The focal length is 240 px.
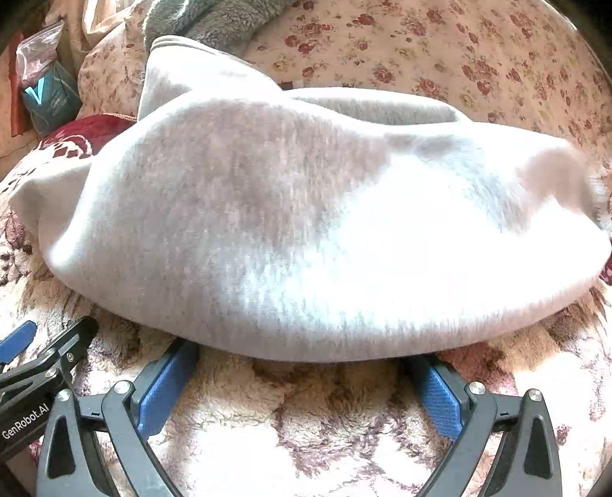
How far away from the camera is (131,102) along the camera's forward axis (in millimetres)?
311

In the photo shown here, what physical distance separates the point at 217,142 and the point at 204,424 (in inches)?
4.43

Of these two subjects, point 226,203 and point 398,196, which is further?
point 398,196

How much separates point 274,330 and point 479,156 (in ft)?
0.446

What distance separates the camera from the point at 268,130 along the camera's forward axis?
77 mm

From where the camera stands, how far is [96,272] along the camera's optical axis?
0.245ft

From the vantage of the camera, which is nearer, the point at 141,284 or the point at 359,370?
the point at 141,284

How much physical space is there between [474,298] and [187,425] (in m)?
0.129

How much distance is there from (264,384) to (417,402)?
7.0 cm

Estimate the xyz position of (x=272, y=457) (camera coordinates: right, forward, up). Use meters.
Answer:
(-0.013, 0.070, -0.084)

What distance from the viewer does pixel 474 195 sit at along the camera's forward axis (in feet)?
0.330

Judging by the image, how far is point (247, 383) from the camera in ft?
0.305

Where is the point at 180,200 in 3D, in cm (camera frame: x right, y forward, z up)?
(-4.2, 7.3, 1.7)

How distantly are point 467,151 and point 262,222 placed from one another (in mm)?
119

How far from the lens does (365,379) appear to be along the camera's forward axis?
0.094 m

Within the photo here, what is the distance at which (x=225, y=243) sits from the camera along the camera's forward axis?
0.075 meters

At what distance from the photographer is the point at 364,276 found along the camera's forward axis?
0.255 ft

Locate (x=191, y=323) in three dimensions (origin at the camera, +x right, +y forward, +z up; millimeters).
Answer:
(-39, 74, -25)

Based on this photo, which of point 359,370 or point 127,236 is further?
point 359,370

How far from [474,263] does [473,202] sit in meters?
0.038

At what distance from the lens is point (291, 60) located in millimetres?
264
